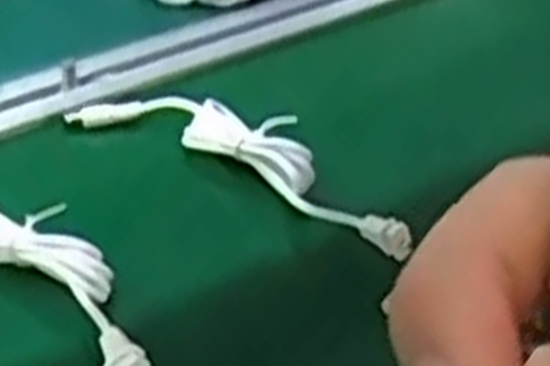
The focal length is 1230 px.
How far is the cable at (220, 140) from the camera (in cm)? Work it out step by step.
Endpoints: (77, 109), (413, 249)
Physical size ≈ 16.7 cm
Size in the image = √((413 - 77)² + (249 - 109)²) = 364 px
Depth = focal length · physical size / size in the image = 1230 · 16.7 / 364 = 56.4 cm
